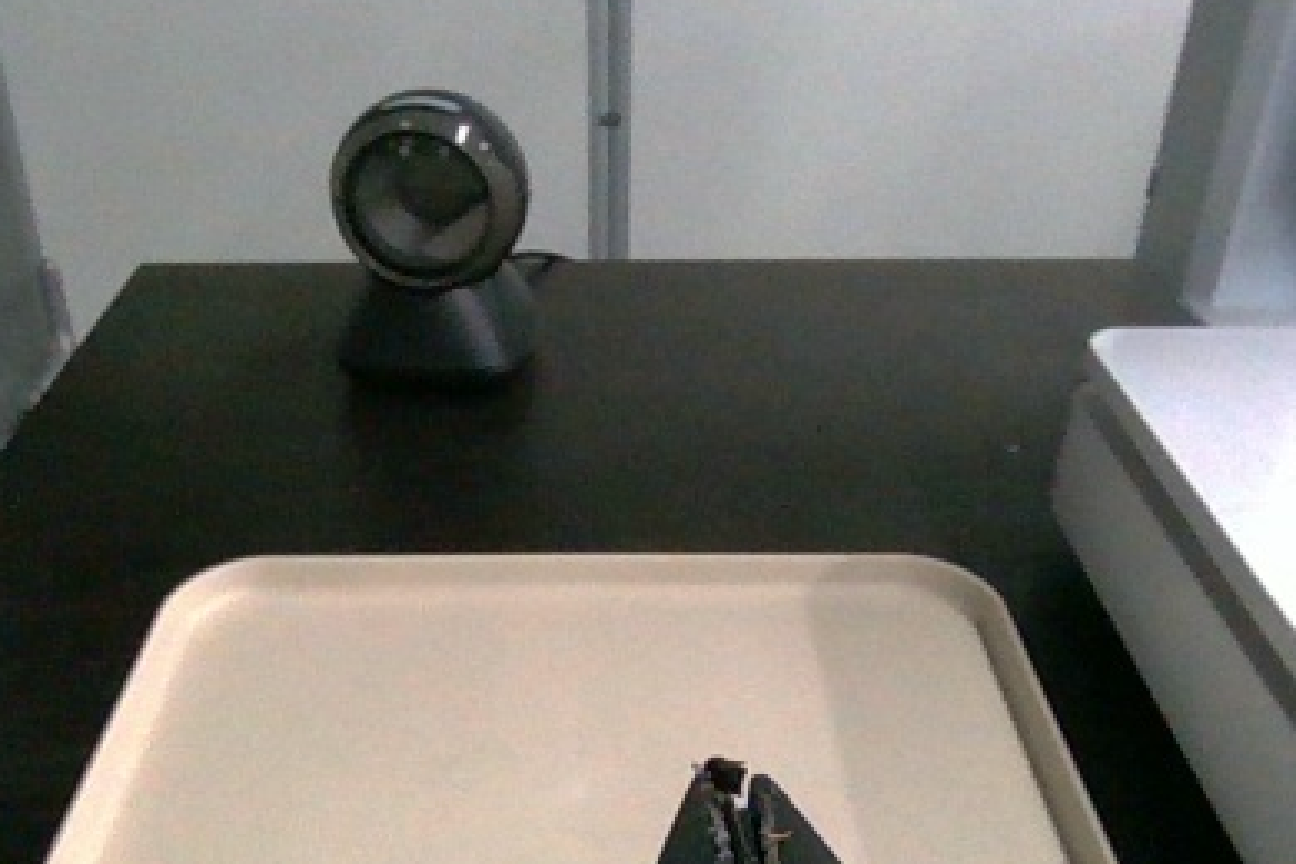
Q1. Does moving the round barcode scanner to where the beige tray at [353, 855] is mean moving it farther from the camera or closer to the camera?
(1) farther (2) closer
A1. 2

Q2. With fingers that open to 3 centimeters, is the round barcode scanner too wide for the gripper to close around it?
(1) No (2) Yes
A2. 2

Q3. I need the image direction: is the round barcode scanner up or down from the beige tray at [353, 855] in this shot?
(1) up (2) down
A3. 1

